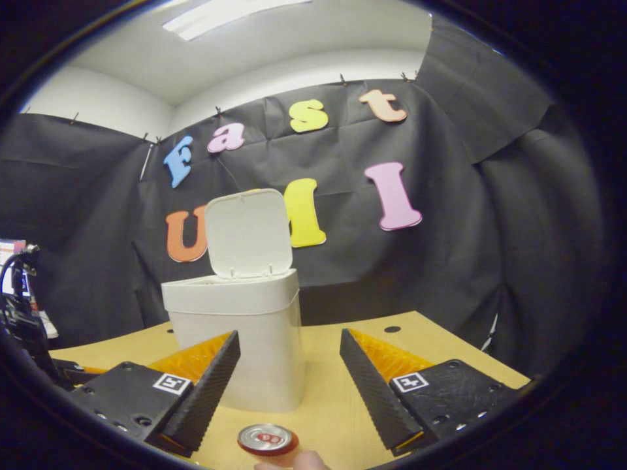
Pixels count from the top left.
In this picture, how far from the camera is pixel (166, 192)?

974mm

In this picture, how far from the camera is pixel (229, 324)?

232mm

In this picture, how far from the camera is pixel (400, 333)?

555mm

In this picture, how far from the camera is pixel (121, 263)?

785mm

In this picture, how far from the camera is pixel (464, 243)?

666mm

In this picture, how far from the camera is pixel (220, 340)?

118mm

